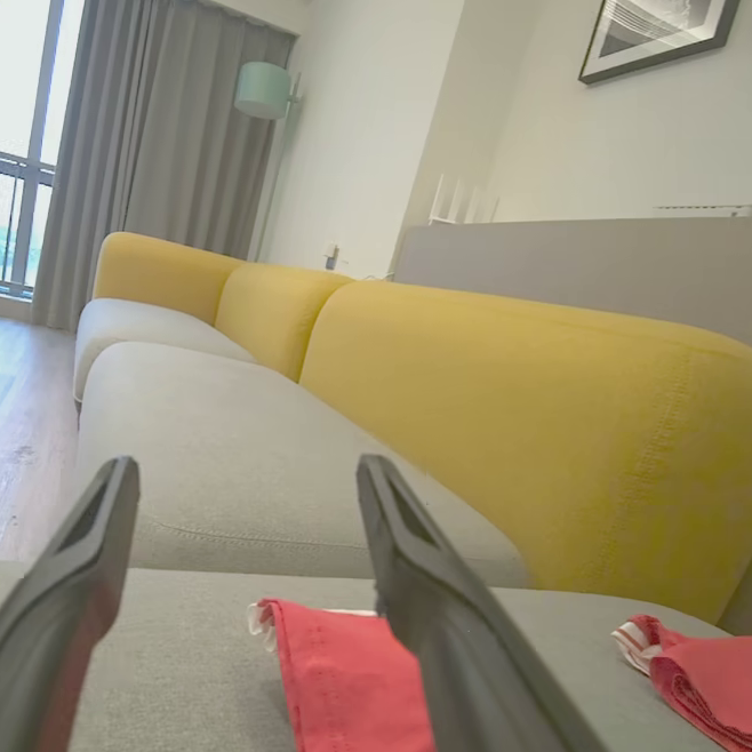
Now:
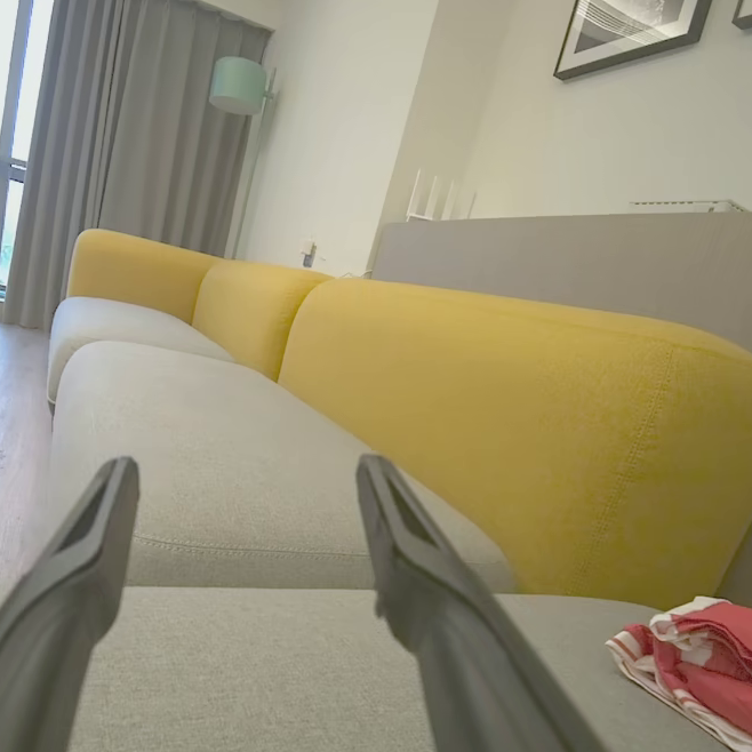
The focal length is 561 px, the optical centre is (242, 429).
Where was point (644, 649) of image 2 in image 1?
[650, 639]
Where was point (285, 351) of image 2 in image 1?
[306, 352]
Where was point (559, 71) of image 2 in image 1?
[584, 75]
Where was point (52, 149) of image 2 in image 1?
[79, 153]
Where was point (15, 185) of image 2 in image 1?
[44, 189]
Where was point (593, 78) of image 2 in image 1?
[619, 82]
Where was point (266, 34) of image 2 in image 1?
[291, 39]
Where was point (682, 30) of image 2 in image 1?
[709, 33]
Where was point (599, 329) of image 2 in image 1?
[617, 332]
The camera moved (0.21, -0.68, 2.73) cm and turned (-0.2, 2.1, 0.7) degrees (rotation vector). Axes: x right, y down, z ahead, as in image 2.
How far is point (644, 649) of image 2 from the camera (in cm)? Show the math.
Match in image 1: (650, 639)
Lens distortion: too large to triangulate
Estimated depth ≈ 41.1 cm
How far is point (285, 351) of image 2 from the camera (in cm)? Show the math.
Match in image 1: (306, 352)
Lens distortion: small
With the camera's turn undone = (306, 352) rotated by (0.2, -2.1, -0.7) degrees = (284, 350)
Shift in x = 284 - 285 = -1 px, too small to triangulate
Estimated depth ≈ 174.8 cm
